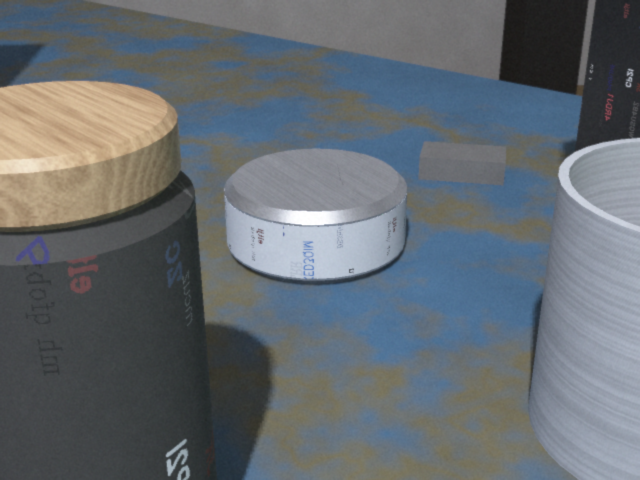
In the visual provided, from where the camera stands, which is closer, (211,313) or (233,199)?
(211,313)

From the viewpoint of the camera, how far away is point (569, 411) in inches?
10.12

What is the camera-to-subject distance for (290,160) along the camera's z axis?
411 mm

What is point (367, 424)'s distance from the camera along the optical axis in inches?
11.24

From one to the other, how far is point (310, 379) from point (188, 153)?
0.25 meters

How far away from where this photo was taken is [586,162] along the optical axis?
0.27 m

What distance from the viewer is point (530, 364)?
1.038 ft

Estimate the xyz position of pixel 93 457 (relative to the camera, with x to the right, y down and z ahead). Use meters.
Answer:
(-0.050, 0.048, 0.186)

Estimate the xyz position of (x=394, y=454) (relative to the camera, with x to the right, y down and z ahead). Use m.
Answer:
(0.024, 0.069, 0.272)

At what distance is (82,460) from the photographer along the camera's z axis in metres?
0.19

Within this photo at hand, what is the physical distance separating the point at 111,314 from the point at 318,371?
14.9cm

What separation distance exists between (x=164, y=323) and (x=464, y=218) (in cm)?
27.2

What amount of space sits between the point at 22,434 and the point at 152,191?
0.197 ft

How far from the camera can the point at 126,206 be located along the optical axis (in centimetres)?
17.0

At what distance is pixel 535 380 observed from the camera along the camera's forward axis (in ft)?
0.91

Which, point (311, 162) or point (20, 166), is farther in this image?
point (311, 162)
